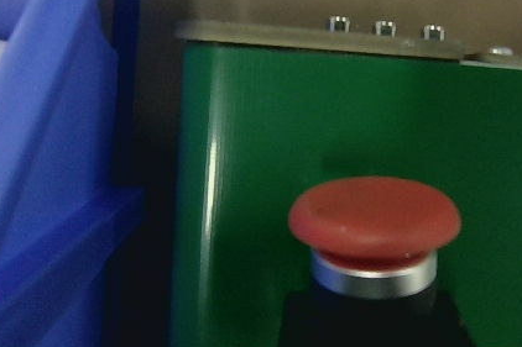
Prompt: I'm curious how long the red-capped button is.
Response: Around 0.04 meters

